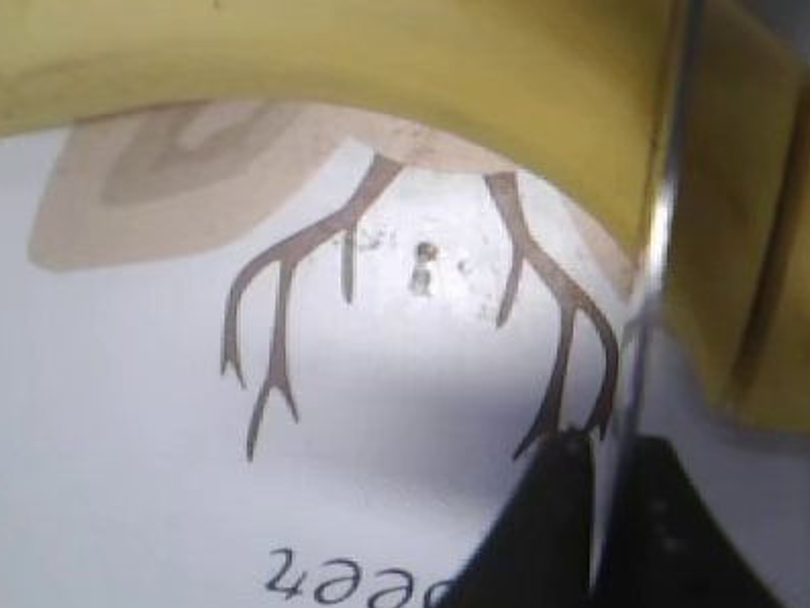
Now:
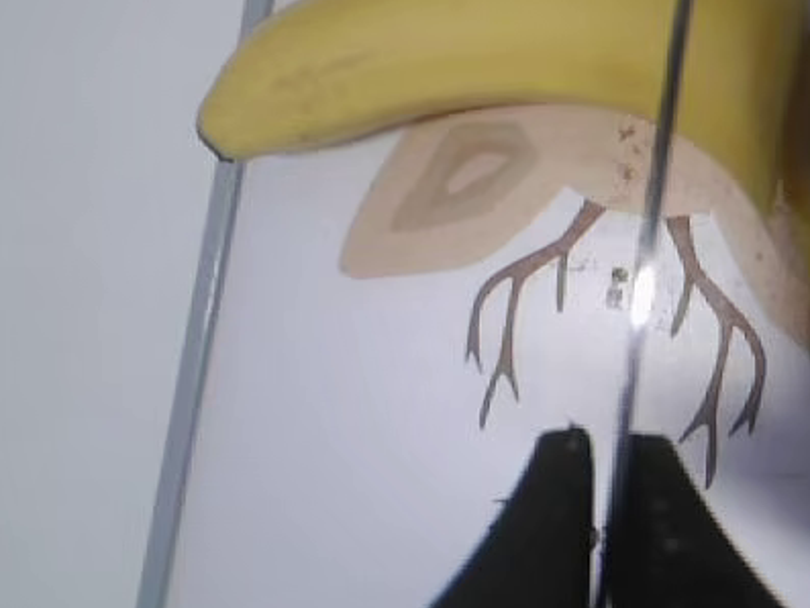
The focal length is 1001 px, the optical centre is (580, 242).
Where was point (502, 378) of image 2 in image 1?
[275, 392]
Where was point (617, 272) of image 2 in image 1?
[423, 248]
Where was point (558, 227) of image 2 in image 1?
[339, 192]
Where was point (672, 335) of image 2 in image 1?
[499, 325]
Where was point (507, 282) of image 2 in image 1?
[273, 268]
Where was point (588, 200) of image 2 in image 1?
[380, 156]
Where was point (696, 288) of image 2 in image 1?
[528, 265]
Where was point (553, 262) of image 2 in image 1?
[337, 238]
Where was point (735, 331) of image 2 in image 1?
[579, 316]
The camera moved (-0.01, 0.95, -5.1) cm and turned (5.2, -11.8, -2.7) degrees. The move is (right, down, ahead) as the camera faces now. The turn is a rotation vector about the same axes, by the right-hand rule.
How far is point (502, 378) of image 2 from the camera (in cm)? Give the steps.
Match in image 1: (275, 392)
Lens distortion: small
Corrected for the turn = (275, 392) rotated by (-5.2, 11.8, 2.7) degrees = (478, 469)
Shift in y = 469 − 378 = 91 px
Pixels from centre = 469 − 242 = 227 px
Depth = (focal length × move down − pixels from centre × move ahead) ÷ shift = (1001 × 0.95 − 227 × (-5.1)) ÷ 91 = (950.95 − (-1157.7)) ÷ 91 = 2108.65 ÷ 91 = 23.2 cm
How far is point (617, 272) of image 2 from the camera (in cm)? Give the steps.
Match in image 1: (423, 248)
Lens distortion: small
Corrected for the turn = (423, 248) rotated by (-5.2, 11.8, 2.7) degrees = (628, 336)
Shift in y = 336 − 272 = 64 px
Pixels from centre = 336 − 242 = 94 px
Depth = (focal length × move down − pixels from centre × move ahead) ÷ shift = (1001 × 0.95 − 94 × (-5.1)) ÷ 64 = (950.95 − (-479.4)) ÷ 64 = 1430.35 ÷ 64 = 22.3 cm
